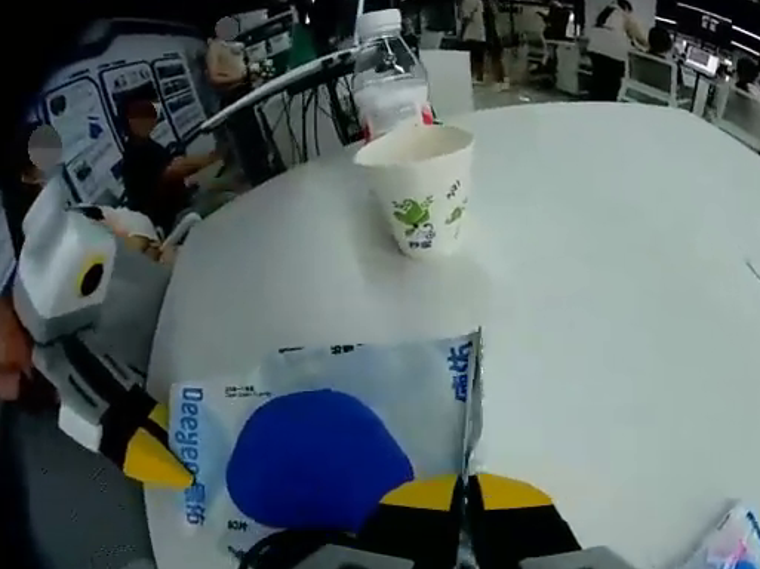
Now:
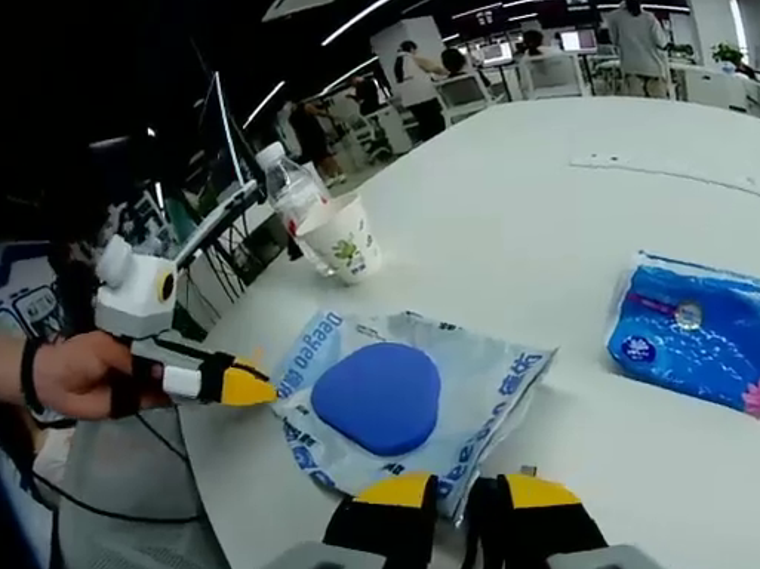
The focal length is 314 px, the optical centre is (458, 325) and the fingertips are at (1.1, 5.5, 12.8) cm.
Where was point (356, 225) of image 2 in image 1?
[445, 188]
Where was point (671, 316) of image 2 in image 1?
out of view
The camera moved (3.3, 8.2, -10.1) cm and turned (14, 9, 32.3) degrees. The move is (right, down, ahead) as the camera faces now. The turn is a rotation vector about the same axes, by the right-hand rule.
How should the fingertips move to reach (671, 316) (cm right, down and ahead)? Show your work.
In image 1: out of view, so can't triangulate
Estimated depth ≈ 16.3 cm
Right of the camera ≈ 13.3 cm
Down from the camera ≈ -0.6 cm
Offset = (right, down, depth) - fingertips = (13.3, -0.6, 16.3) - (1.1, 5.5, 12.8) = (12.2, -6.1, 3.5) cm
Is that point where the fingertips would close? no
